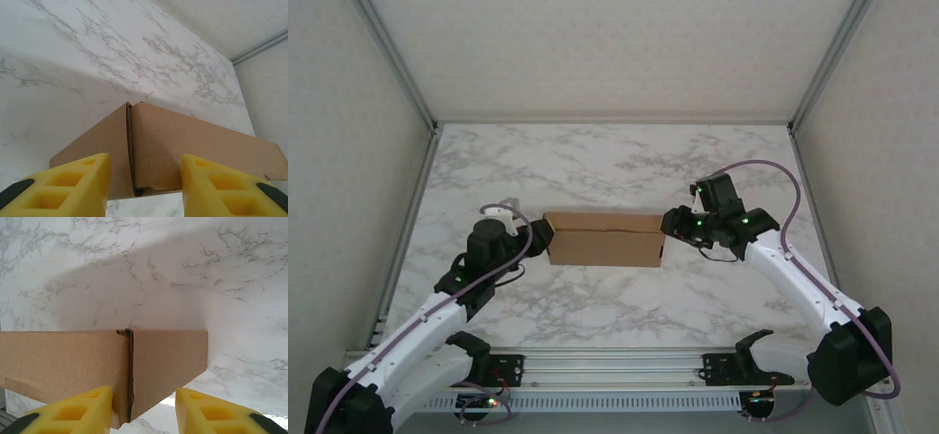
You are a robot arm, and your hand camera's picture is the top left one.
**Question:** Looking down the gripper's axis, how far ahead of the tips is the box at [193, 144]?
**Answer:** 28 mm

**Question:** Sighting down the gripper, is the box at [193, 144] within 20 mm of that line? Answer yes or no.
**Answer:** no

